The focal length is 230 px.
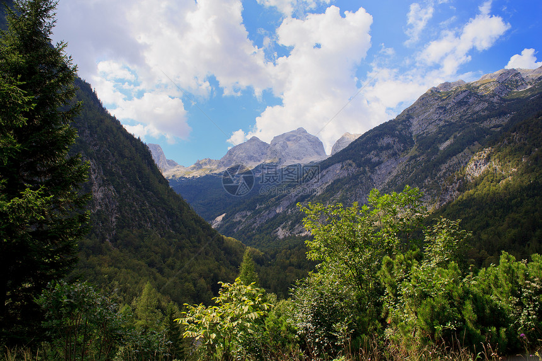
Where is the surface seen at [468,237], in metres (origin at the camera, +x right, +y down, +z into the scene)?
(9.52, 2.76, 10.99)

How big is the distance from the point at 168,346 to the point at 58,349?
2.57 m

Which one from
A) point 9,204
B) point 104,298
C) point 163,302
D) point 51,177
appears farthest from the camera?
point 163,302

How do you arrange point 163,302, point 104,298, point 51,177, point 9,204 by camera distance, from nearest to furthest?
point 104,298 → point 9,204 → point 51,177 → point 163,302

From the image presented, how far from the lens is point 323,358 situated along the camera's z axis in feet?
22.2

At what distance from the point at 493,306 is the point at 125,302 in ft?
250

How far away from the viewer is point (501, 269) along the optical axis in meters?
6.08

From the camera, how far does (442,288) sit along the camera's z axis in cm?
597

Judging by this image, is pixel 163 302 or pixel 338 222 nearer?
pixel 338 222

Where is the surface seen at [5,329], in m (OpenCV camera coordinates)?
(-8.46, 4.75, 7.28)

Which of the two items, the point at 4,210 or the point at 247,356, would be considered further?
the point at 4,210

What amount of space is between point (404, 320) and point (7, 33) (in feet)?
58.3

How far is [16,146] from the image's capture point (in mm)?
7500

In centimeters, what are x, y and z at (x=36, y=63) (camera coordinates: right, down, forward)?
(-967, -482, 942)

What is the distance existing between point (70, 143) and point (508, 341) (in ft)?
51.1

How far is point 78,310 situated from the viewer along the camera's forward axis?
496 cm

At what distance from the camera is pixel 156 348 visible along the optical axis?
601 centimetres

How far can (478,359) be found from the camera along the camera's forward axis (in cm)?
544

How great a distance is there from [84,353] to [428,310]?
8.10m

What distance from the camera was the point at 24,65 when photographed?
8.80 metres

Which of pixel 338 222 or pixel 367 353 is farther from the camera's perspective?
pixel 338 222

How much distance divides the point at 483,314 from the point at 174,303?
75983 millimetres

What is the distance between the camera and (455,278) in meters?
6.70
